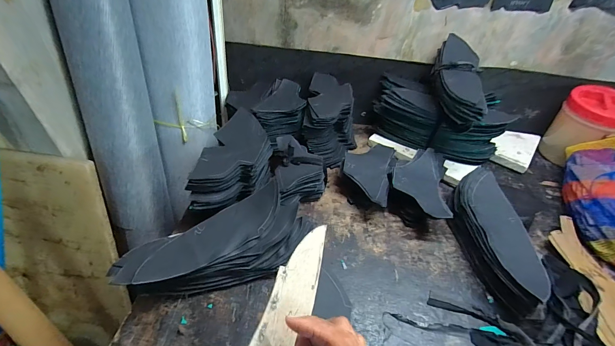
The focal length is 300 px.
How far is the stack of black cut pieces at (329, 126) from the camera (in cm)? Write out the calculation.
Edge pixels: (324, 73), (330, 168)
Real span ≈ 21.3 cm
Span in the image = √((330 - 324)² + (168 - 73)²) = 95 px
Depth = focal length × real span / span in the image = 300 × 21.3 / 95 = 67.3 cm
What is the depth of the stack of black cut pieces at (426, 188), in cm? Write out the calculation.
Edge pixels: (430, 148), (431, 216)
Real span ≈ 12.5 cm
Span in the image = √((431 - 430)² + (216 - 148)²) = 68 px
Depth = focal length × real span / span in the image = 300 × 12.5 / 68 = 55.1 cm
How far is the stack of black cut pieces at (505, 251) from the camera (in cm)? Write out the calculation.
Edge pixels: (459, 181), (535, 308)
Real span ≈ 23.1 cm
Span in the image = √((535 - 459)² + (308 - 181)²) = 148 px
Depth = focal length × real span / span in the image = 300 × 23.1 / 148 = 46.8 cm
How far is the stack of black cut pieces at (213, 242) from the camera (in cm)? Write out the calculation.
Edge pixels: (123, 285), (298, 197)
Real span ≈ 27.9 cm
Span in the image = √((298 - 123)² + (285 - 197)²) = 196 px
Depth = focal length × real span / span in the image = 300 × 27.9 / 196 = 42.7 cm
